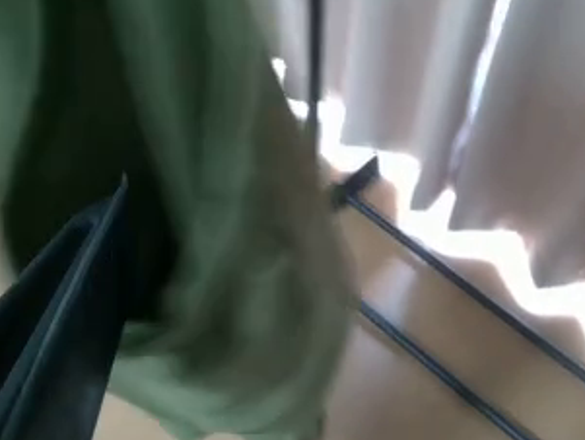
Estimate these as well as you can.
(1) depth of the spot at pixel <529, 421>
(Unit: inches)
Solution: 39.5 in.
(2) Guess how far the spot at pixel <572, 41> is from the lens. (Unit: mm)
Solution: 767 mm, roughly.
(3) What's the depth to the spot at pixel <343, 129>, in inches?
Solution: I'd estimate 50.9 in.
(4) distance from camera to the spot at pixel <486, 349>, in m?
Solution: I'd estimate 1.072 m.
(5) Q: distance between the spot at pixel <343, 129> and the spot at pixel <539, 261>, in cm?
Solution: About 46.6 cm, straight-line.
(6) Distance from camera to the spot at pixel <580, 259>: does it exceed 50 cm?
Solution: Yes
